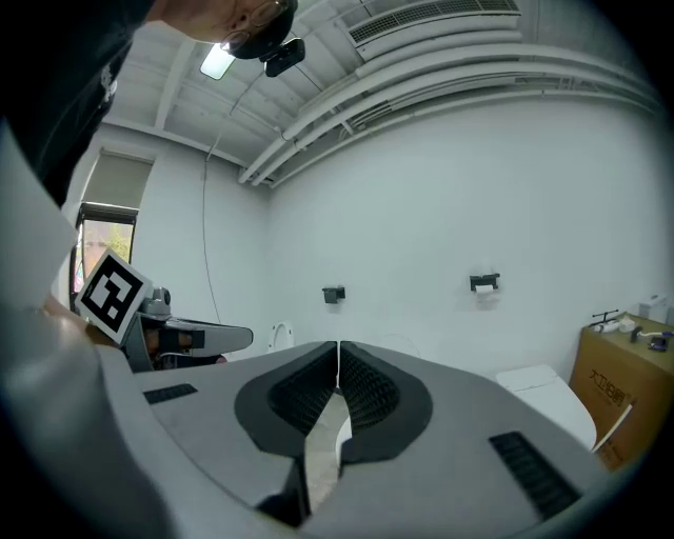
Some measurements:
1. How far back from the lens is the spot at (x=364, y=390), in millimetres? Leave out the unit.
75
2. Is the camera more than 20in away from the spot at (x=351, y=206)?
yes
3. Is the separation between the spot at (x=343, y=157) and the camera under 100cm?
no
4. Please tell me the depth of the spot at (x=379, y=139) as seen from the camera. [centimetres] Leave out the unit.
124.0
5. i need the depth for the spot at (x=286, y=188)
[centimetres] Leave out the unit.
193.3
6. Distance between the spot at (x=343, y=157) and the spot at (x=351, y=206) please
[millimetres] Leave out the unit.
590
